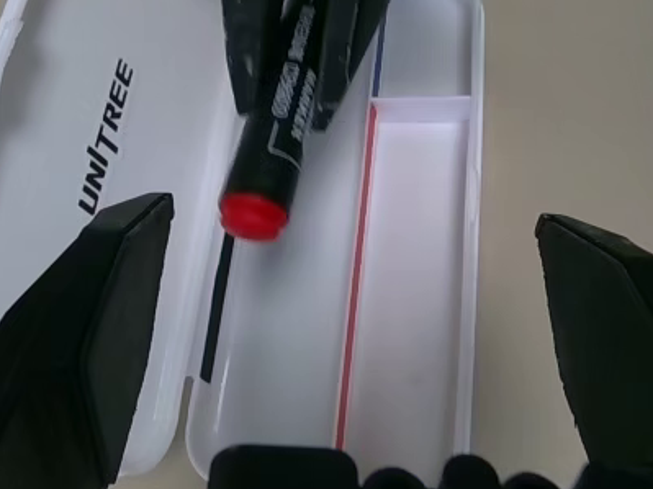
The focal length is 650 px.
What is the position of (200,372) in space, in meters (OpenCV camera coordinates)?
(-0.042, 0.042, 0.218)

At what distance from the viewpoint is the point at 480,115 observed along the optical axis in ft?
0.76

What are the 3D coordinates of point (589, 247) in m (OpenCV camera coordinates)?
(0.042, 0.000, 0.104)

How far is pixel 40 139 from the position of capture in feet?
0.61

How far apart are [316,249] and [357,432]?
6.3cm

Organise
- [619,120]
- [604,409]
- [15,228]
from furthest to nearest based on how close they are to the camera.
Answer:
[619,120]
[15,228]
[604,409]

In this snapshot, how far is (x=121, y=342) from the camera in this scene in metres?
0.09

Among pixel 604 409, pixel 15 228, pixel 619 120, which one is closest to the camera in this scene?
pixel 604 409

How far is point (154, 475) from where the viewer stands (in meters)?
0.22

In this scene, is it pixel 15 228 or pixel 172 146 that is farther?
pixel 172 146

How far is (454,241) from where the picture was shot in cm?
22.0

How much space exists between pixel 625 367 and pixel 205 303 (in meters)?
0.16

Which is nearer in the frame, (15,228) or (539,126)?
(15,228)

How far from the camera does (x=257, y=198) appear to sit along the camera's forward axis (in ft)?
0.57

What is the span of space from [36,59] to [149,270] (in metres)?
0.11

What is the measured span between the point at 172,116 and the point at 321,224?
0.07 meters

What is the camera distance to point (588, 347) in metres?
0.10

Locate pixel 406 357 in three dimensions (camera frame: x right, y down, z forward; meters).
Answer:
(0.026, 0.036, 0.211)

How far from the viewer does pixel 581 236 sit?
0.353 feet

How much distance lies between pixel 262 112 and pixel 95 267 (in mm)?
98

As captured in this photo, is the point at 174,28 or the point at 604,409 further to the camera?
the point at 174,28

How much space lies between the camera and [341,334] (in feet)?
0.71

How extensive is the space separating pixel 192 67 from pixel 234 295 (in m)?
0.09
